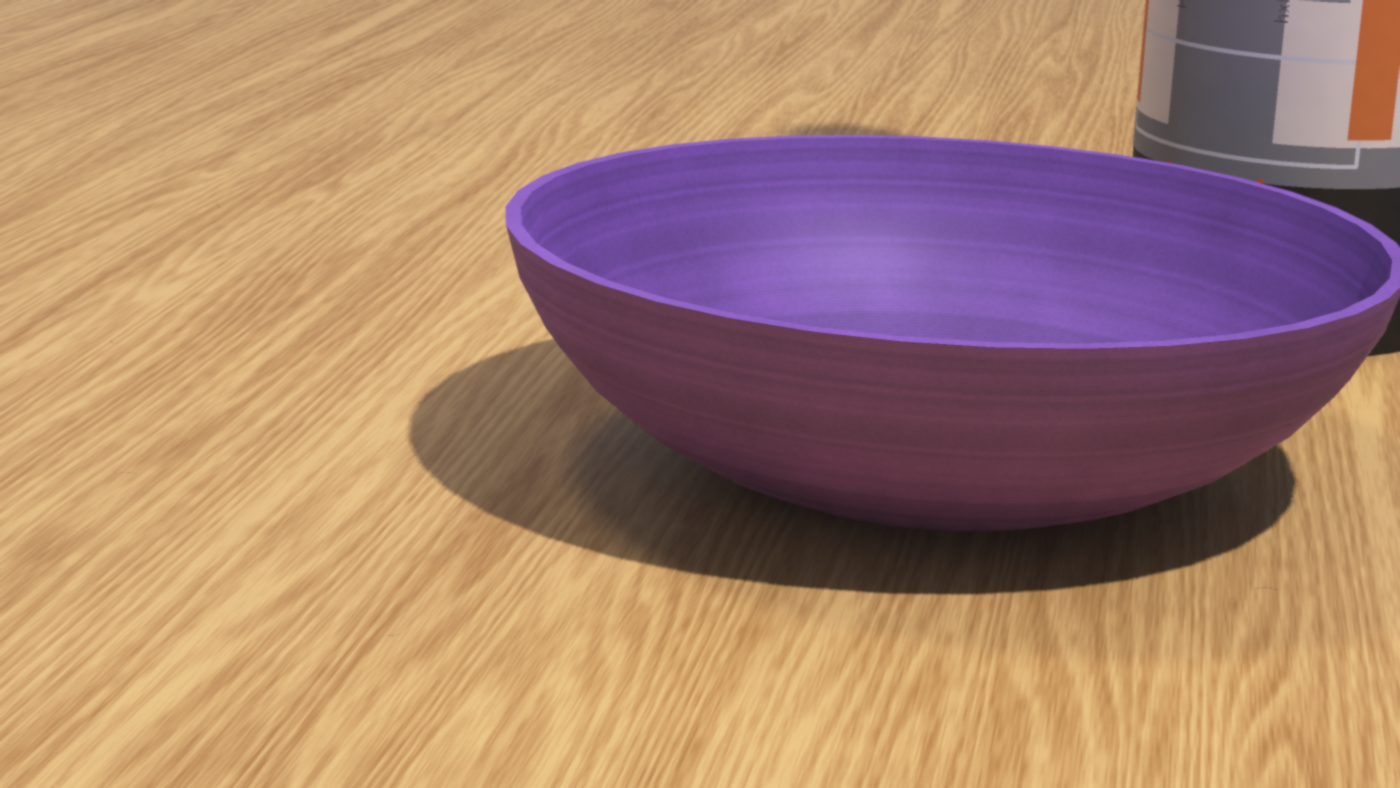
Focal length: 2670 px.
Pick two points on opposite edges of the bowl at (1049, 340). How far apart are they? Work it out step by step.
Actual size: about 14.9 cm
Opposite edges: (537, 310), (1364, 359)
Size in the image = sqrt((1364 - 537)^2 + (359 - 310)^2) = 828 px
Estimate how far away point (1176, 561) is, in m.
0.48
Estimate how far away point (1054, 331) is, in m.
0.58
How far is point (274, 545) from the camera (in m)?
0.47
